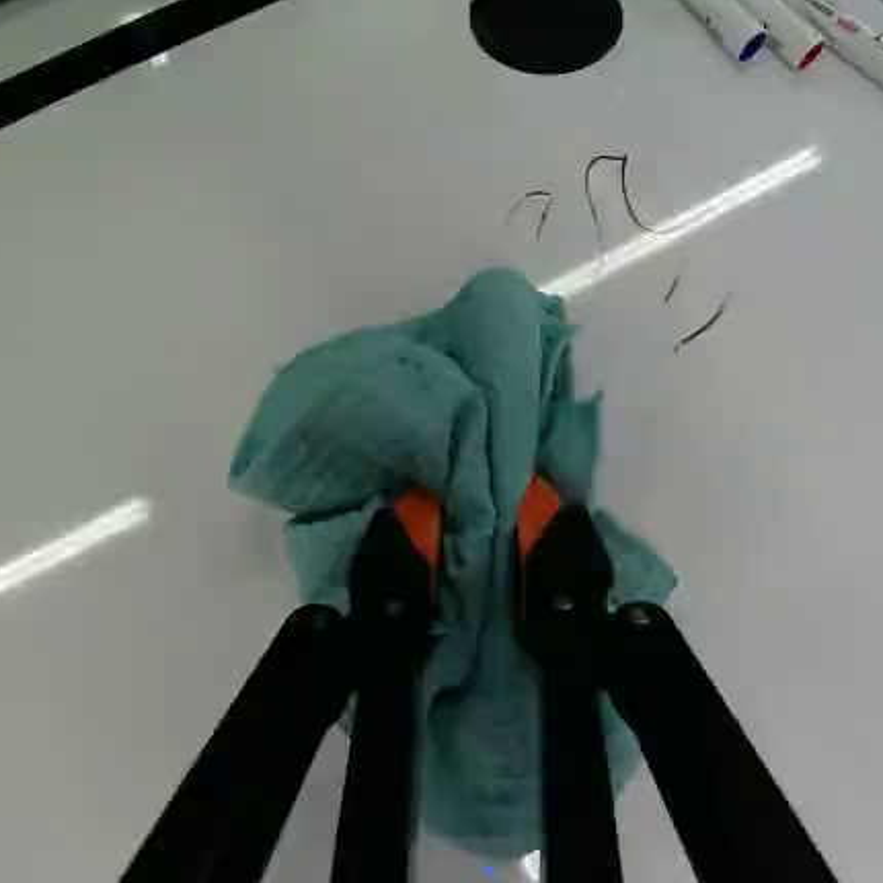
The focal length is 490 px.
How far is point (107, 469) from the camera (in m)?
0.221
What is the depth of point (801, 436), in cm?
22.4
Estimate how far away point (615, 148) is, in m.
0.266
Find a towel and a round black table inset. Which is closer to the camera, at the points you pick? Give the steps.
Towel: at (387, 401), depth ~ 12.4 cm
Round black table inset: at (549, 19), depth ~ 28.9 cm
Depths: 12.4 < 28.9
Closer to the camera: towel
